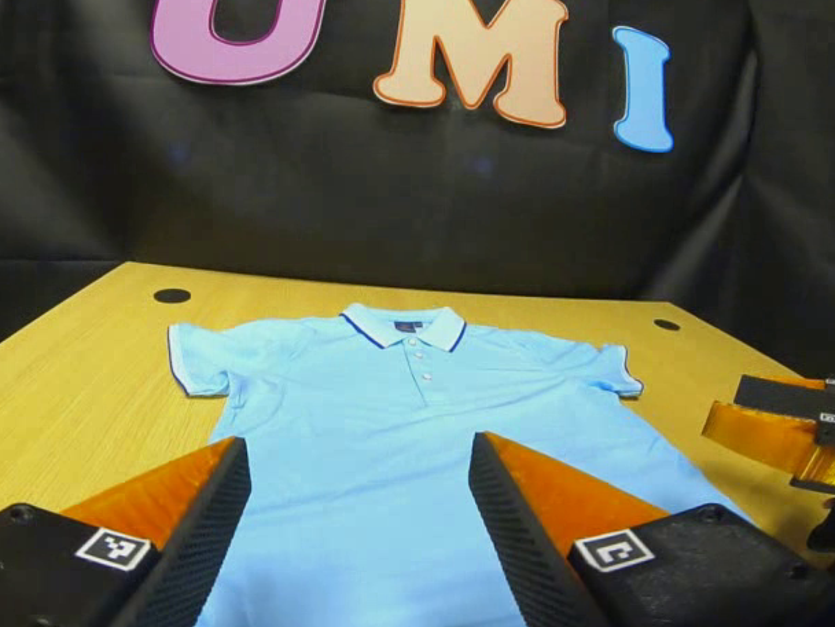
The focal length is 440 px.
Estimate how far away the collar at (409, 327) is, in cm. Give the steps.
Actual size: about 13.4 cm
Edges: (350, 324), (464, 330)
Size in the image = sqrt((464 - 350)^2 + (330 - 324)^2) = 114 px
Depth = focal length * actual size / size in the image = 440 * 13.4 / 114 = 51.7 cm
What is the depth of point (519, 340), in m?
0.51
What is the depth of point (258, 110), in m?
0.59
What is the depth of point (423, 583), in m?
0.17
